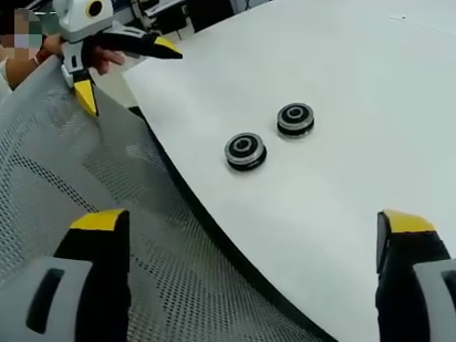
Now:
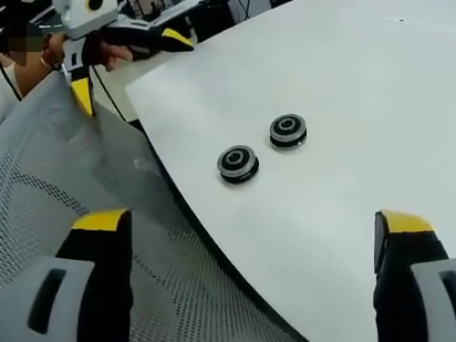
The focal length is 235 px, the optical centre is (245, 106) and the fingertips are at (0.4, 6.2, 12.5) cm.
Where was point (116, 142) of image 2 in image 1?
[115, 130]
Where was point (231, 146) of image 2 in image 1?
[239, 133]
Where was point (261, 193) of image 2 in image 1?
[268, 182]
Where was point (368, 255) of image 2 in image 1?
[370, 254]
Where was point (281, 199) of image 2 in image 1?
[287, 190]
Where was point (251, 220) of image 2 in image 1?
[260, 208]
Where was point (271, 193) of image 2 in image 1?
[278, 182]
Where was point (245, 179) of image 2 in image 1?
[252, 167]
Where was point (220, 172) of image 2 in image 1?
[227, 158]
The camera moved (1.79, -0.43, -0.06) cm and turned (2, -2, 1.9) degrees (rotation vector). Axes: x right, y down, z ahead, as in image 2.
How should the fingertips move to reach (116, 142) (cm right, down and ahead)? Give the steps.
Match in image 1: (115, 130)
Lens distortion: too large to triangulate
Estimated depth ≈ 30.1 cm
Right of the camera ≈ -18.6 cm
Down from the camera ≈ 5.2 cm
From the fingertips = (right, down, depth) - fingertips = (-18.6, 5.2, 30.1) - (0.4, 6.2, 12.5) = (-19.0, -1.0, 17.6) cm
If I closed now, would that point be between the fingertips? no
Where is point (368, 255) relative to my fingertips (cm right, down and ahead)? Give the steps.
Match in image 1: (370, 254)
Lens distortion: too large to triangulate
Estimated depth ≈ 13.8 cm
Right of the camera ≈ 9.5 cm
Down from the camera ≈ 11.6 cm
From the fingertips = (right, down, depth) - fingertips = (9.5, 11.6, 13.8) - (0.4, 6.2, 12.5) = (9.1, 5.4, 1.3) cm
If I closed now, would that point be between the fingertips? no
